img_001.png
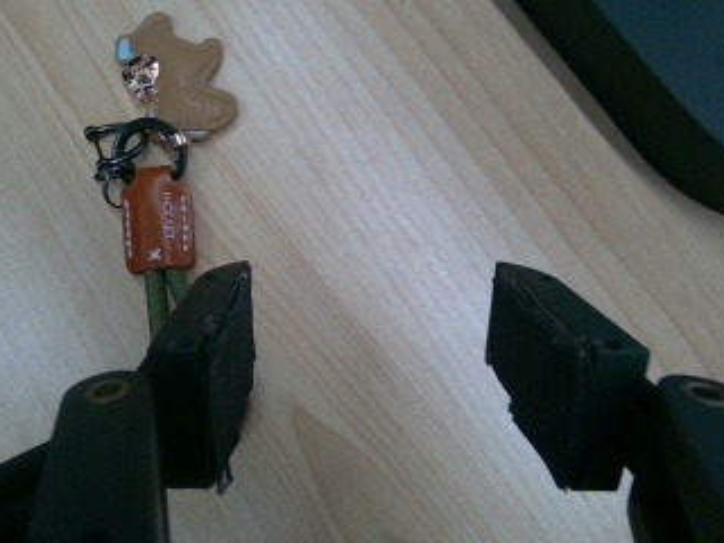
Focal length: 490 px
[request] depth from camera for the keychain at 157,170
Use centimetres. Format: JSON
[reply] {"estimate_cm": 17.6}
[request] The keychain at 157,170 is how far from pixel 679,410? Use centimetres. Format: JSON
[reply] {"estimate_cm": 17.0}
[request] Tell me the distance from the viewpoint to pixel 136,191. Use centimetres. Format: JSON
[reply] {"estimate_cm": 17.3}
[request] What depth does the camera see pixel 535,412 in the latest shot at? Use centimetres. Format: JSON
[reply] {"estimate_cm": 8.5}
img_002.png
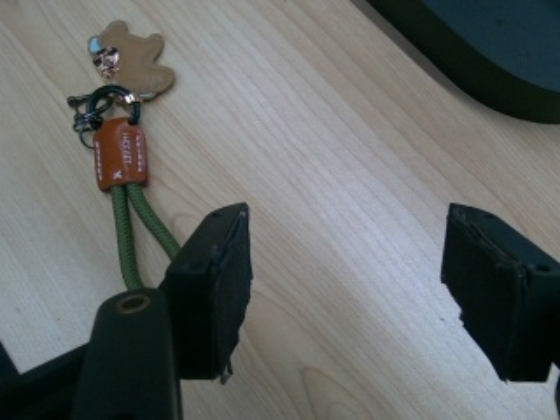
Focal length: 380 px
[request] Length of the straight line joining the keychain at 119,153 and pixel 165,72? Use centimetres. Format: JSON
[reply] {"estimate_cm": 5.6}
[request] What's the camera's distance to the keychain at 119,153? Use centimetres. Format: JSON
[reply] {"estimate_cm": 19.9}
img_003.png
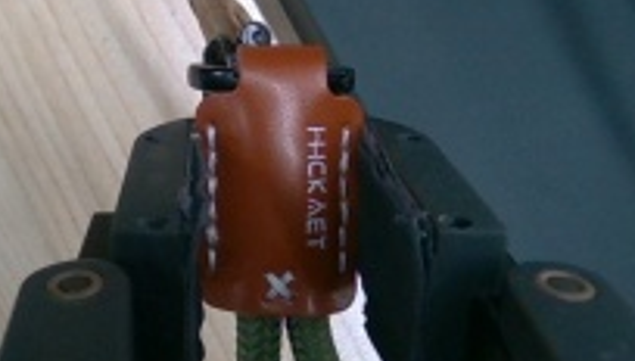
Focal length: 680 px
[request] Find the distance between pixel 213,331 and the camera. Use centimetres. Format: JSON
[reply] {"estimate_cm": 23.0}
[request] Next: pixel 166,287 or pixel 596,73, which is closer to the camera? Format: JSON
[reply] {"estimate": "pixel 166,287"}
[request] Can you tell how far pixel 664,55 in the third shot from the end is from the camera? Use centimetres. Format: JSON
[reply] {"estimate_cm": 20.6}
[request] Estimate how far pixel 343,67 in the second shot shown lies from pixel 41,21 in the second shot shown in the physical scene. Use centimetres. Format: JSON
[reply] {"estimate_cm": 18.3}
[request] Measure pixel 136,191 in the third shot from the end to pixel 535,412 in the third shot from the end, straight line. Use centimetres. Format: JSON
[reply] {"estimate_cm": 15.1}
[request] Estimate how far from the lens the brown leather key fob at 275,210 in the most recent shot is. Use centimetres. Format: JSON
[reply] {"estimate_cm": 9.4}
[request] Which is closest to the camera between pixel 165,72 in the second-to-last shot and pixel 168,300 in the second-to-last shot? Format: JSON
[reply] {"estimate": "pixel 168,300 in the second-to-last shot"}
